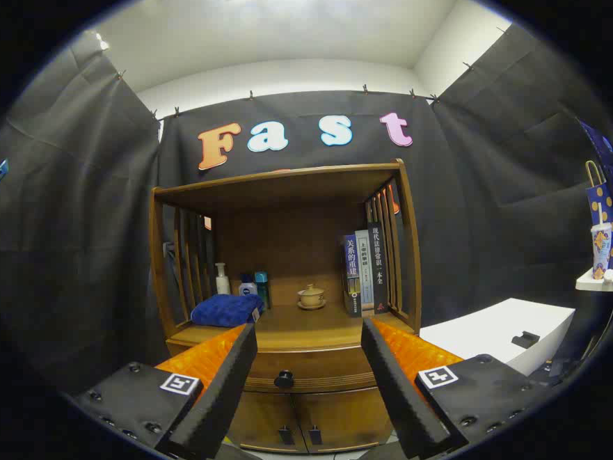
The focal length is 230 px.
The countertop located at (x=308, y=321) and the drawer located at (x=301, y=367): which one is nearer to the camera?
The drawer

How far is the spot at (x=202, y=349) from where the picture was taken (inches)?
Roughly 3.9 inches

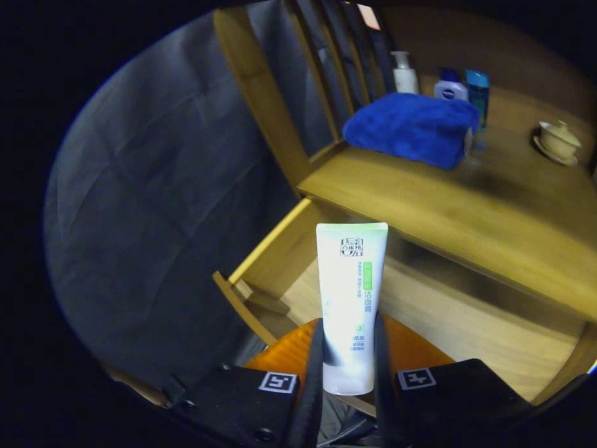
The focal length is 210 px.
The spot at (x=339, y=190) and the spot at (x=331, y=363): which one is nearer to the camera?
The spot at (x=331, y=363)

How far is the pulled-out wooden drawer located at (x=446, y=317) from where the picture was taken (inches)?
Roughly 8.6 inches

